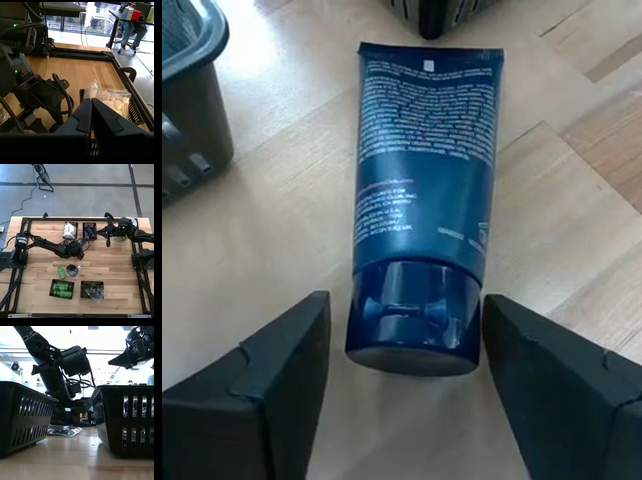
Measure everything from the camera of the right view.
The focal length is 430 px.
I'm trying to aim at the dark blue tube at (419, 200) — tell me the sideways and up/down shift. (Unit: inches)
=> That's 0.1 in right and 1.3 in up.
